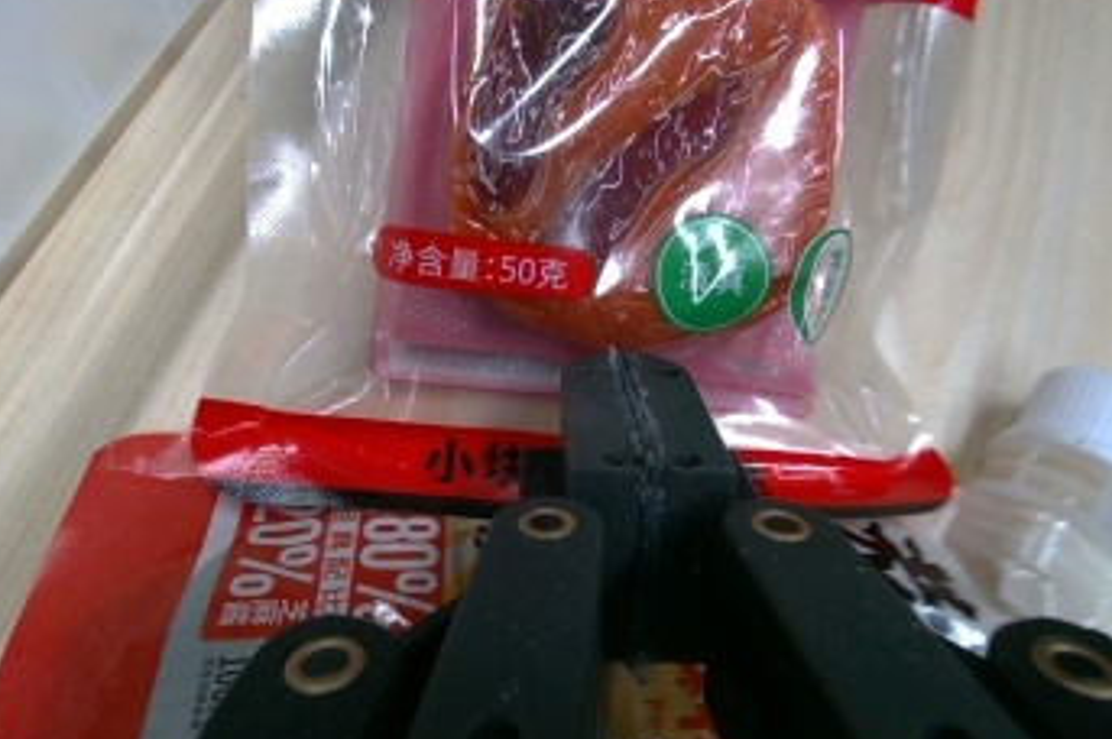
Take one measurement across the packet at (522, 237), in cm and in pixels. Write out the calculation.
Physical size ≈ 12.3 cm
Edge pixels: (251, 233), (912, 244)
Size in the image = √((912 - 251)² + (244 - 233)²) = 661 px
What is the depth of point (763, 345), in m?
0.096
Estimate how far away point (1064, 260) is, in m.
0.140
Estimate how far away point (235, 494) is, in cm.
9.9
